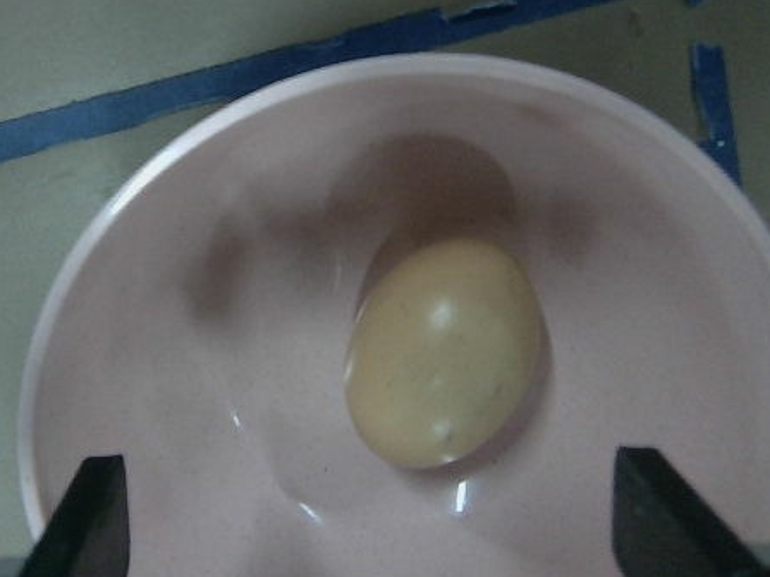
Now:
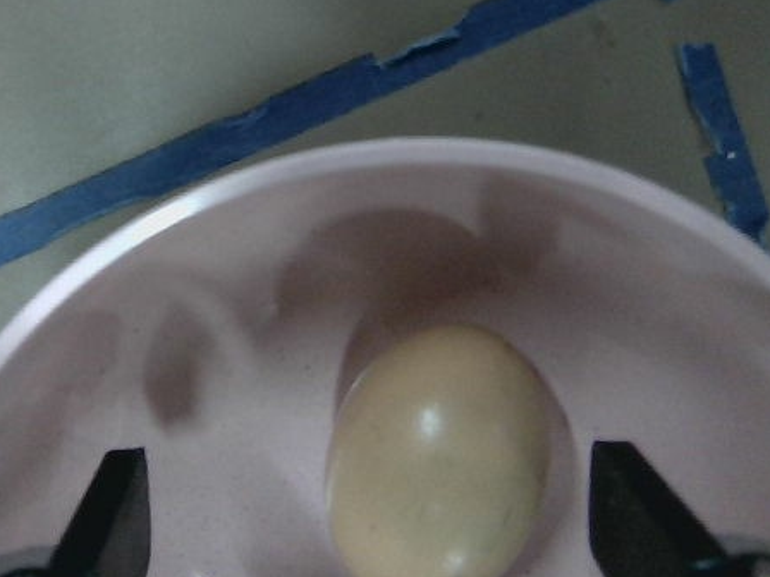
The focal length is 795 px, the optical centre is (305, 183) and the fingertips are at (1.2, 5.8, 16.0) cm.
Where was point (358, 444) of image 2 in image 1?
[382, 319]
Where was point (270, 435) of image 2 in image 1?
[301, 315]
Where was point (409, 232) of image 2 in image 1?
[445, 157]
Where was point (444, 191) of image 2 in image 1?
[484, 118]
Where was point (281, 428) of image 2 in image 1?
[311, 310]
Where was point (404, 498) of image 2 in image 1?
[417, 365]
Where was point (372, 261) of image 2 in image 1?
[410, 182]
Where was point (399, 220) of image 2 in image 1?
[438, 144]
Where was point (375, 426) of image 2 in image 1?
[401, 305]
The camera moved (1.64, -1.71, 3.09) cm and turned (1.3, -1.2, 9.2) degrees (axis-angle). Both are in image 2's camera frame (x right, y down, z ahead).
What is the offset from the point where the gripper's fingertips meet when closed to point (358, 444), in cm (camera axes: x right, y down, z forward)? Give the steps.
Match in image 1: (382, 319)
Lens distortion: small
Corrected for the turn = (382, 319) rotated by (-1.3, 1.2, -9.2) degrees = (421, 322)
Shift in y = 322 − 444 = -122 px
Pixels from centre = 322 − 183 = 139 px
Depth = (focal length × move down − pixels from centre × move ahead) ÷ shift = (795 × (-1.71) − 139 × 3.09) ÷ (-122) = (-1359.45 − 429.51) ÷ (-122) = -1788.96 ÷ (-122) = 14.7 cm
Right of the camera = (x − centre x) × depth ÷ focal length = (358 − 305) × 14.7 ÷ 795 = 1.0 cm
Down from the camera = (y − centre y) × depth ÷ focal length = (444 − 183) × 14.7 ÷ 795 = 4.8 cm
Offset = (right, down, depth) − fingertips = (1.0, 4.8, 14.7) − (1.2, 5.8, 16.0) = (-0.2, -1.0, -1.3) cm
Would closing now pinch that exact spot? maybe
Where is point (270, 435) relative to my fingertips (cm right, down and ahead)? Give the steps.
Match in image 1: (301, 315)
Lens distortion: small
Corrected for the turn = (301, 315) rotated by (-1.3, 1.2, -9.2) degrees = (340, 331)
Shift in y = 331 − 435 = -104 px
Pixels from centre = 331 − 183 = 148 px
Depth = (focal length × move down − pixels from centre × move ahead) ÷ shift = (795 × (-1.71) − 148 × 3.09) ÷ (-104) = (-1359.45 − 457.32) ÷ (-104) = -1816.77 ÷ (-104) = 17.5 cm
Right of the camera = (x − centre x) × depth ÷ focal length = (270 − 305) × 17.5 ÷ 795 = -0.8 cm
Down from the camera = (y − centre y) × depth ÷ focal length = (435 − 183) × 17.5 ÷ 795 = 5.5 cm
Offset = (right, down, depth) − fingertips = (-0.8, 5.5, 17.5) − (1.2, 5.8, 16.0) = (-2.0, -0.3, 1.5) cm
Would closing now pinch that exact spot? maybe
